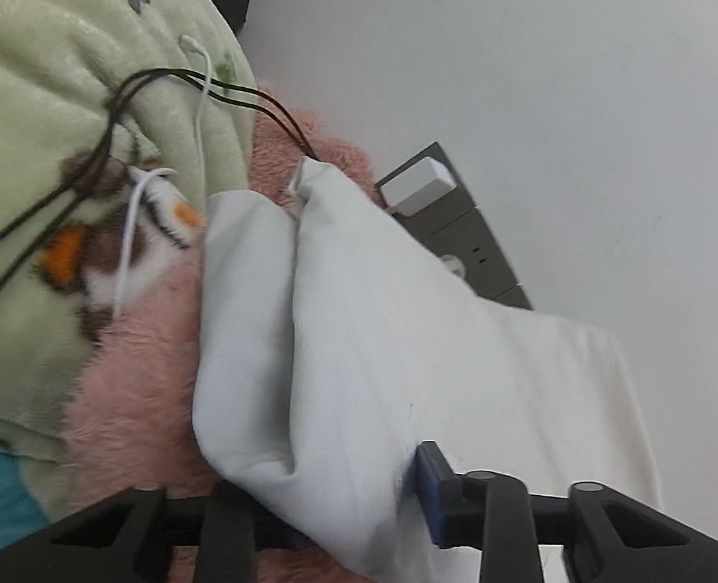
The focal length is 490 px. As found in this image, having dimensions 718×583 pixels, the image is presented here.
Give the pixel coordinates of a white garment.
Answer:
(340, 333)

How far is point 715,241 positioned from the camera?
1.044 ft

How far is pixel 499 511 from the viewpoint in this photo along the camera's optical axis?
3.25 inches

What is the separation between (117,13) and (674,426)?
19.43 inches

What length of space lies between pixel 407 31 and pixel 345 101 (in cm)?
10.4

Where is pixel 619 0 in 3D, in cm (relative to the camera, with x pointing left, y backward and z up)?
(-24.2, -35.8, 28.3)

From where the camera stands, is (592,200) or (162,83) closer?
(162,83)

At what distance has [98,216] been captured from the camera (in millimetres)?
204

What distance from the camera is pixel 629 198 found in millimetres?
359

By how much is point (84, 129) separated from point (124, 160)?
1.11 inches

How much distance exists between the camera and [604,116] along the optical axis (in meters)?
0.371

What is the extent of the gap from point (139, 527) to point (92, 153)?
19.5 cm

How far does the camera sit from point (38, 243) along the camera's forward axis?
183mm

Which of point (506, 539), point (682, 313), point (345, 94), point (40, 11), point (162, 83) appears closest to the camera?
point (506, 539)

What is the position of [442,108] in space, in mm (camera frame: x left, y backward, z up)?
(-80, -454, 180)

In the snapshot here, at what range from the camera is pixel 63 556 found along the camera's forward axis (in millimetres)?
59

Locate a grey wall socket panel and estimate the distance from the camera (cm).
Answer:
[459,228], 42.5 cm

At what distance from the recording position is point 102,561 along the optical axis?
60 millimetres

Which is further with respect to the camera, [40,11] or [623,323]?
[623,323]
